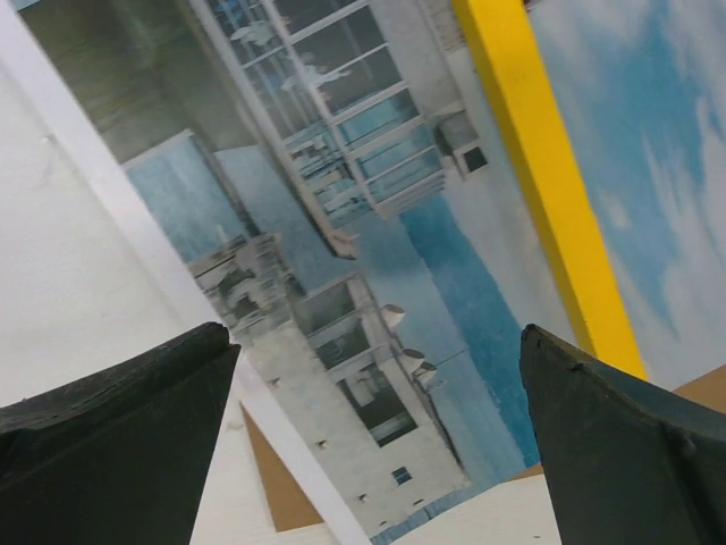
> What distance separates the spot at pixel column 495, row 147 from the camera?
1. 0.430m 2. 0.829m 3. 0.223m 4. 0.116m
3
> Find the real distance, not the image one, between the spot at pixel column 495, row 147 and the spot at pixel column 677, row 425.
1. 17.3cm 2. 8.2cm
1
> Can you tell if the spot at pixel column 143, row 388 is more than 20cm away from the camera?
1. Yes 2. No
2
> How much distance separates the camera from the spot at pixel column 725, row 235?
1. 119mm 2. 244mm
2
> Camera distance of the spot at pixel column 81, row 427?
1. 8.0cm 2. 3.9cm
1
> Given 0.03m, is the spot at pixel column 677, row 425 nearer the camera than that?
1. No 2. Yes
1
